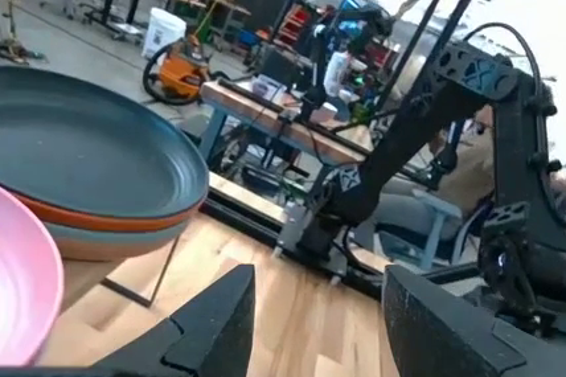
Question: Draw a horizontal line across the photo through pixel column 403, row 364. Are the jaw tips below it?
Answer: No

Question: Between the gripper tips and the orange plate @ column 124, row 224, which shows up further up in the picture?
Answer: The orange plate @ column 124, row 224

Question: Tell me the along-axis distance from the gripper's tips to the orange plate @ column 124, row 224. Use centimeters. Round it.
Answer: 16 cm

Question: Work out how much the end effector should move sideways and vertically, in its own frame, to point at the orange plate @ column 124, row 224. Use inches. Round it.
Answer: Left 4 in; down 2 in

